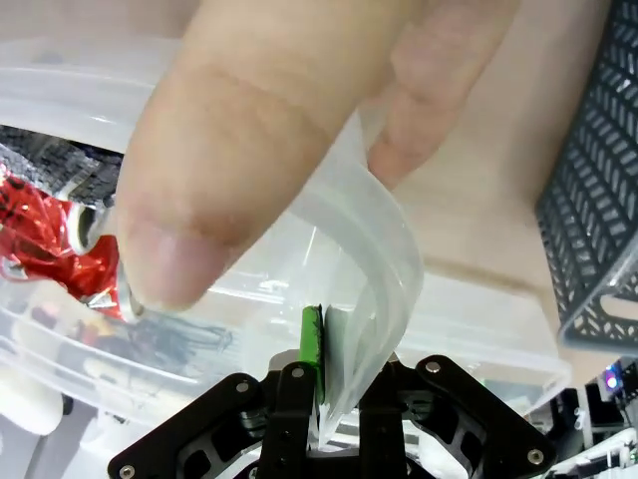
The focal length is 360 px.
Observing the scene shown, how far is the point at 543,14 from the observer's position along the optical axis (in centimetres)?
17.1

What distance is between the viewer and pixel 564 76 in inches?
7.68

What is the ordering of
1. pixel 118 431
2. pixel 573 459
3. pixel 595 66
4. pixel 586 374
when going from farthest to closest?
pixel 573 459 → pixel 118 431 → pixel 586 374 → pixel 595 66

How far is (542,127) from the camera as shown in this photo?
226 mm

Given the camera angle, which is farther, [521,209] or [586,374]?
[586,374]

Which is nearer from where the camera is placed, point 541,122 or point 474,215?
point 541,122

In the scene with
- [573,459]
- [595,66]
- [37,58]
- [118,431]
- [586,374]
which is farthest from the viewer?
[573,459]

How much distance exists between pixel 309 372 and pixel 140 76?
269mm

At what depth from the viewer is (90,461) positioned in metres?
0.942

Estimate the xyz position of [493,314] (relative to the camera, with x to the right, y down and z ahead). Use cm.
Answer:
(17.1, 6.6, 32.4)

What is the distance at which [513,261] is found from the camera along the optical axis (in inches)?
12.60

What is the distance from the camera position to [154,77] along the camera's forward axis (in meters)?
0.251

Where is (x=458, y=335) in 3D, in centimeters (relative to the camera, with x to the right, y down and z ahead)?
(12.0, 7.6, 29.3)

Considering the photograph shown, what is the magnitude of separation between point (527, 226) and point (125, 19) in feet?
1.254

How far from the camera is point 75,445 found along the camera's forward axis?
3.386 ft

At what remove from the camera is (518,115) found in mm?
225

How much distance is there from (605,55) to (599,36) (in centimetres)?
1.5

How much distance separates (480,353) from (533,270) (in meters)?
0.118

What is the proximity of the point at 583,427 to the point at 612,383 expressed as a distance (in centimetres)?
46.2

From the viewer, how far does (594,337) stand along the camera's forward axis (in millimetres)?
205

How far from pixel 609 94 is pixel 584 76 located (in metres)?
0.032

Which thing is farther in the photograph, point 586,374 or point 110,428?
point 110,428

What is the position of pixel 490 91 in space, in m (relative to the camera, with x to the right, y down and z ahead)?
(0.120, -0.109, 0.218)
